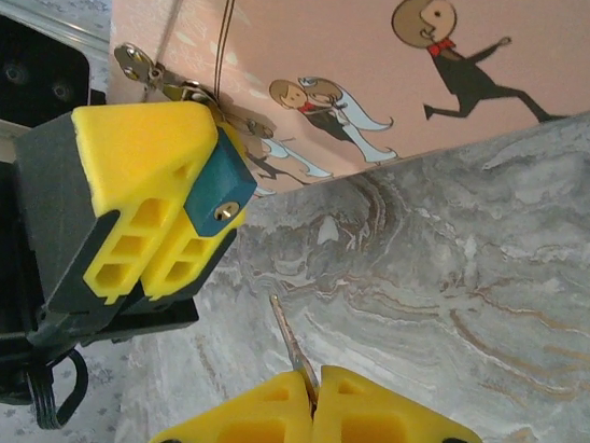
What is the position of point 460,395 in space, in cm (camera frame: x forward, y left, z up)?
(15.7, -6.4, -6.7)

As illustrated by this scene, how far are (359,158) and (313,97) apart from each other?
0.025m

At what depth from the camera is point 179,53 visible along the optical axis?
11.7cm

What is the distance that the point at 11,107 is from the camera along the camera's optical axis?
16.2 cm

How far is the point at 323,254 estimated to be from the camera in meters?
0.257

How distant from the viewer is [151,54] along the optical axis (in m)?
0.123

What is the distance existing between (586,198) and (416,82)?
8.8 cm

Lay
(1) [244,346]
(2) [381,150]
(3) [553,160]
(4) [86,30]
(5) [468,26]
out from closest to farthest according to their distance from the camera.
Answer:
(5) [468,26], (2) [381,150], (3) [553,160], (1) [244,346], (4) [86,30]

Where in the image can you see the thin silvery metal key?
(288, 336)

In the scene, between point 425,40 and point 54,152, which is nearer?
point 425,40

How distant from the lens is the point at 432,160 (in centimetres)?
19.7

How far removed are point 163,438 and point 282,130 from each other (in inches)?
3.53

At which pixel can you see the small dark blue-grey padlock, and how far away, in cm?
(220, 191), 12.1 cm

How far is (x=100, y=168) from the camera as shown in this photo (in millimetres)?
114

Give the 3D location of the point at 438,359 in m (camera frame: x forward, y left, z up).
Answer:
(0.169, -0.059, -0.057)

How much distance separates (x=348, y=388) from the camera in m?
0.081

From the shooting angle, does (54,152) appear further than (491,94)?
Yes

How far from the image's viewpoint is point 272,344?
0.941ft

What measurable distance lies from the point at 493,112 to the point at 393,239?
0.127 metres
